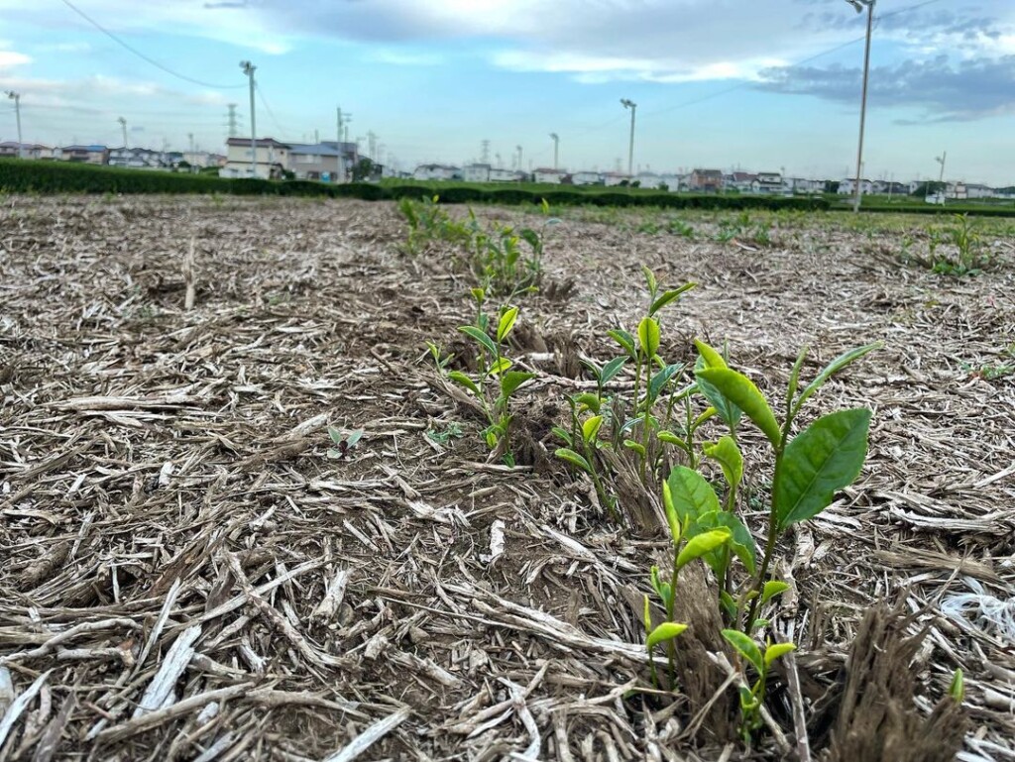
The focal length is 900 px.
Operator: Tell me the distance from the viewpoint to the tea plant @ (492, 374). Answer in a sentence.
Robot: The camera is 100.9 cm from the tea plant @ (492, 374).
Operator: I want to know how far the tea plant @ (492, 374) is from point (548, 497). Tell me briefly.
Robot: About 15.9 cm, straight-line.
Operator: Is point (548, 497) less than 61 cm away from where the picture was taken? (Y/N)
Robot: N
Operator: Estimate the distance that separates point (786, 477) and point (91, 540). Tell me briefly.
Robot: 70.3 cm
